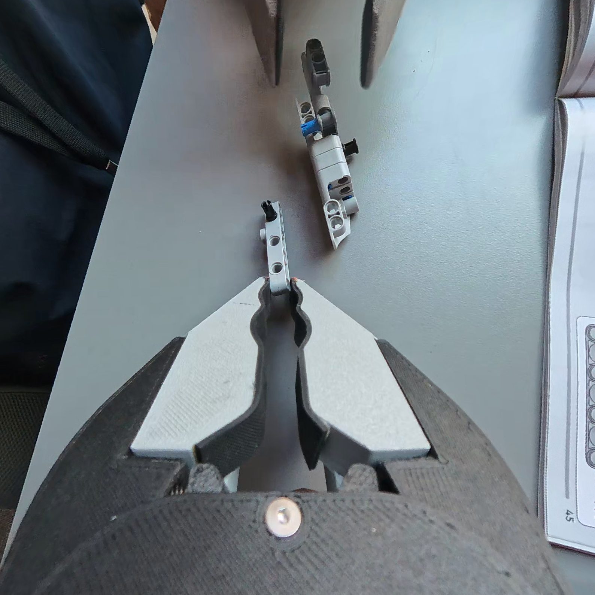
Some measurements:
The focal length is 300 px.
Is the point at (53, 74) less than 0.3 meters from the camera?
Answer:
Yes
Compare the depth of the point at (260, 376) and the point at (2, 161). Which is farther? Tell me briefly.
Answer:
The farther one is the point at (2, 161).
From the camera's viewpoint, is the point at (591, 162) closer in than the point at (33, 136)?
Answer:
Yes
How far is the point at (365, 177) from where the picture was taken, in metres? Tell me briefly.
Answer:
0.166 meters from the camera.
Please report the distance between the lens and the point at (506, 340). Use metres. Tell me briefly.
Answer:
Around 0.136 meters.
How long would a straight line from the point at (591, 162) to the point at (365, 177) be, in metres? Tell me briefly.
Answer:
0.096 meters
